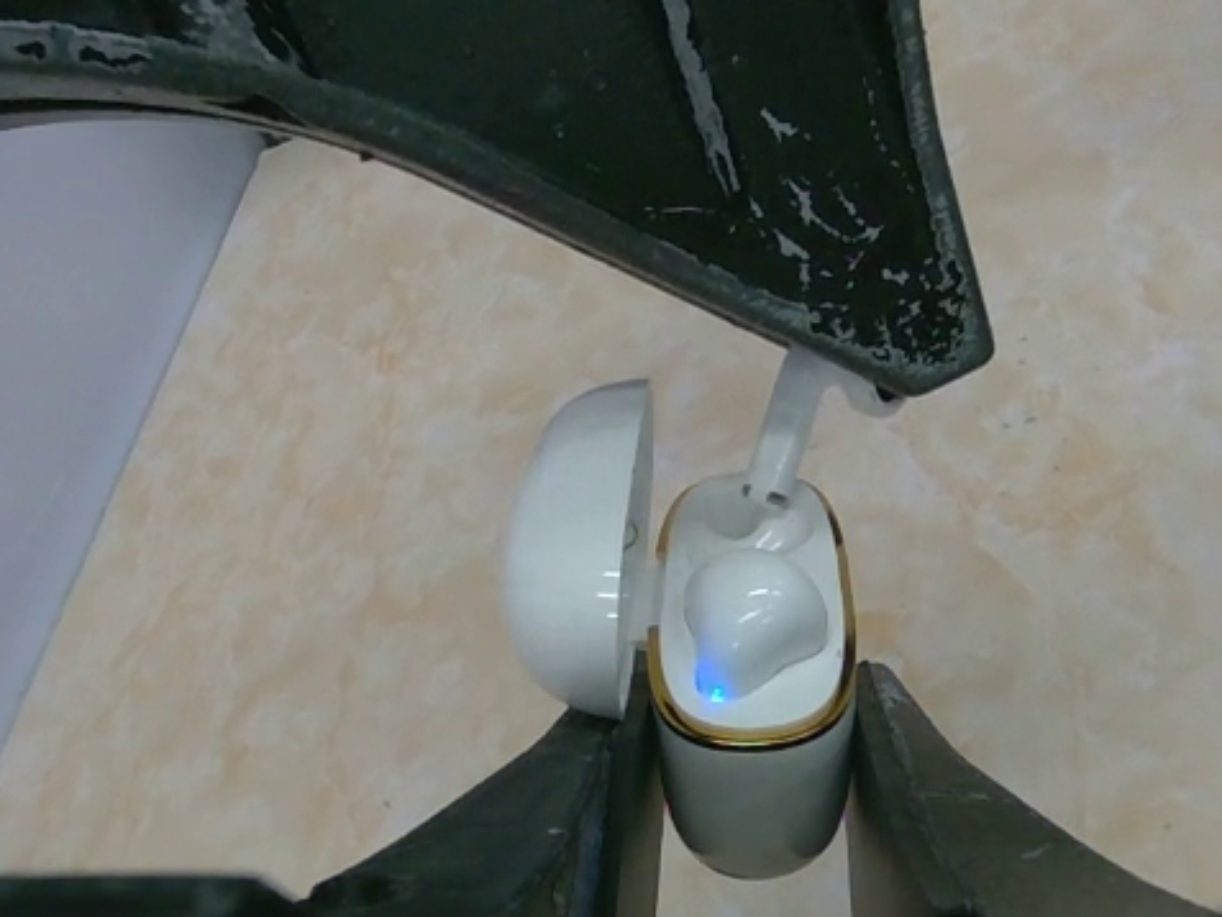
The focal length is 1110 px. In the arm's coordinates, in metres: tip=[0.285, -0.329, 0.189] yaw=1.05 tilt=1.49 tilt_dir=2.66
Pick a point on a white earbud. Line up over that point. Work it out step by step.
White earbud: at (759, 618)
Where the gripper would land: (750, 692)
Offset right in the image: about 0.016 m
Offset up in the image: about -0.010 m (measured parallel to the ground, though from here the point appears above the landing spot)
Image right, in the arm's axes = (cos(yaw), sin(yaw)) = (cos(1.05), sin(1.05)) = (0.498, 0.867)
Image up, in the arm's axes = (-sin(yaw), cos(yaw)) = (-0.867, 0.498)
Move = offset right * image right + offset up * image up = 0.016 * (0.498, 0.867) + (-0.010) * (-0.867, 0.498) = (0.017, 0.009) m
New position = tip + move = (0.285, -0.329) + (0.017, 0.009) = (0.302, -0.320) m
Distance to move = sqrt(0.017^2 + 0.009^2) = 0.019 m
Already lined up (within 0.02 m)? 0.019 < 0.02, so yes
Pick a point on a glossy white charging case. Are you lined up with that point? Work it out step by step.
Glossy white charging case: at (751, 741)
Where the gripper would land: (750, 692)
Offset right in the image: about 0.014 m
Offset up in the image: about -0.022 m
Image right, in the arm's axes = (cos(yaw), sin(yaw)) = (cos(1.05), sin(1.05)) = (0.498, 0.867)
Image up, in the arm's axes = (-sin(yaw), cos(yaw)) = (-0.867, 0.498)
Move = offset right * image right + offset up * image up = 0.014 * (0.498, 0.867) + (-0.022) * (-0.867, 0.498) = (0.026, 0.001) m
New position = tip + move = (0.285, -0.329) + (0.026, 0.001) = (0.311, -0.328) m
Distance to move = sqrt(0.026^2 + 0.001^2) = 0.026 m
Lined up (within 0.02 m)? 0.026 >= 0.02, so no
